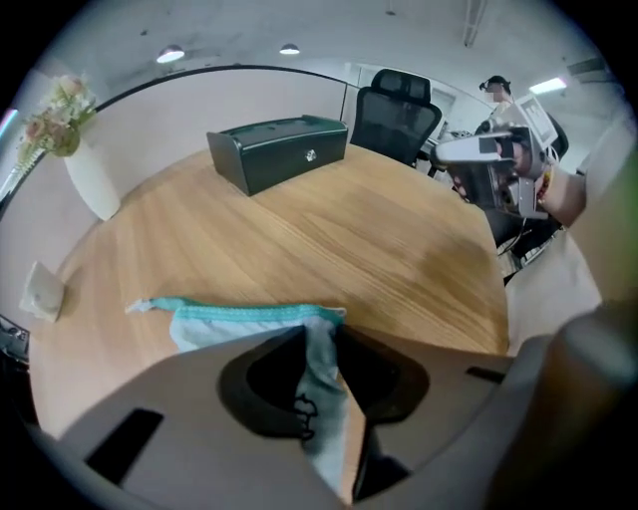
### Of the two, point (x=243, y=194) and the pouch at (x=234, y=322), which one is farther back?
Point (x=243, y=194)

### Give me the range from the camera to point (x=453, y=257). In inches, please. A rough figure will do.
7 in

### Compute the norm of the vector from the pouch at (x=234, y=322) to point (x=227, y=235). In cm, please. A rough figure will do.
10 cm

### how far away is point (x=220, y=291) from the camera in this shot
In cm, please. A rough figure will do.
12 cm

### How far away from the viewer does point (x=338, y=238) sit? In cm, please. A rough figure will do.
17 cm

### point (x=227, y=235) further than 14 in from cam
No

